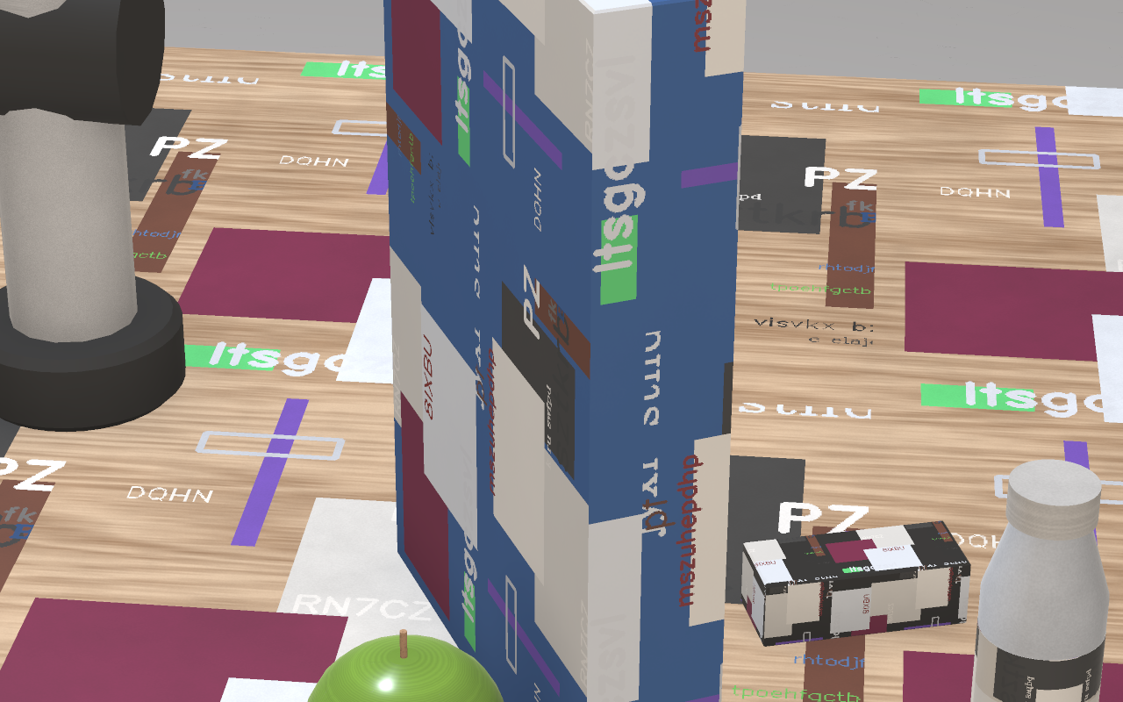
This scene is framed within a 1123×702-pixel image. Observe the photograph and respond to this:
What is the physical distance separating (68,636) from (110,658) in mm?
23

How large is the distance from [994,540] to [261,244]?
1.374ft

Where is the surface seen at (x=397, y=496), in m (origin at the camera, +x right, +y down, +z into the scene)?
(-0.064, 0.057, 1.171)

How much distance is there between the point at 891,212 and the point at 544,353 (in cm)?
53.2

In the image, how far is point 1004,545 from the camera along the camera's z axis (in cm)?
97.7

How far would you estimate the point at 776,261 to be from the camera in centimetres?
142.2

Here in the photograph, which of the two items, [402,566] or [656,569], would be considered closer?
[656,569]

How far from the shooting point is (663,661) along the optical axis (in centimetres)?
99.4

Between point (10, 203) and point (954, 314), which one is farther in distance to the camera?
point (954, 314)

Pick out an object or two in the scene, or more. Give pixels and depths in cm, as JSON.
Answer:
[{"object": "box", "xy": [854, 583], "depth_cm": 112.3}]

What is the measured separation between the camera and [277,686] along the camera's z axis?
1104mm

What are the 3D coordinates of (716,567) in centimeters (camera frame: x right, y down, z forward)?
(5.1, 7.2, 98.4)

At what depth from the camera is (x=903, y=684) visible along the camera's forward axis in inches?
43.58

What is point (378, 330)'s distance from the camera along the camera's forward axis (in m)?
1.357

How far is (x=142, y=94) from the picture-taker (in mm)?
1236

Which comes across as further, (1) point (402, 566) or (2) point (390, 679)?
(1) point (402, 566)

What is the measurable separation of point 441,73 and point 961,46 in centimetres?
305.0

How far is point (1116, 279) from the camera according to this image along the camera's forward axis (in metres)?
1.406
